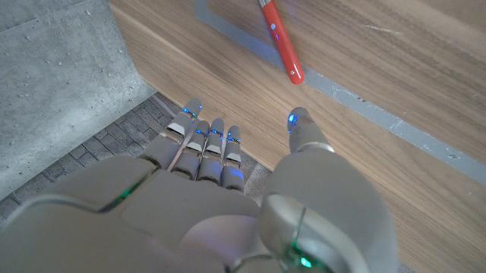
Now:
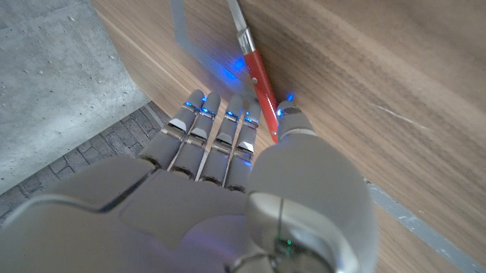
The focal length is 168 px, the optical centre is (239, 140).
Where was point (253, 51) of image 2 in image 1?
[269, 2]
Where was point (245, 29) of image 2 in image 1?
out of view
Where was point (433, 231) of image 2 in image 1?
[415, 129]
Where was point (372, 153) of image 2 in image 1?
[365, 70]
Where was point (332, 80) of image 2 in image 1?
[332, 13]
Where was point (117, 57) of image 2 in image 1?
[124, 51]
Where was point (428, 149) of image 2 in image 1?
[403, 50]
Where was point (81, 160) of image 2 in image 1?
[100, 146]
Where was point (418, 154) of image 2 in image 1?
[397, 58]
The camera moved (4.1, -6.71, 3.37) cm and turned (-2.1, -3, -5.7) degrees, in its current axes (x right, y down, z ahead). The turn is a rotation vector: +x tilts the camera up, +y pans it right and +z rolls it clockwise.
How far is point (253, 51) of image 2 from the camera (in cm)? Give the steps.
Match in image 1: (269, 2)
Lens distortion: small, but non-square pixels can throw off triangulation
Depth ≈ 12.8 cm
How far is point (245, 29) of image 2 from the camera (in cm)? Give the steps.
Match in image 1: out of view, so can't triangulate
Depth ≈ 12.3 cm
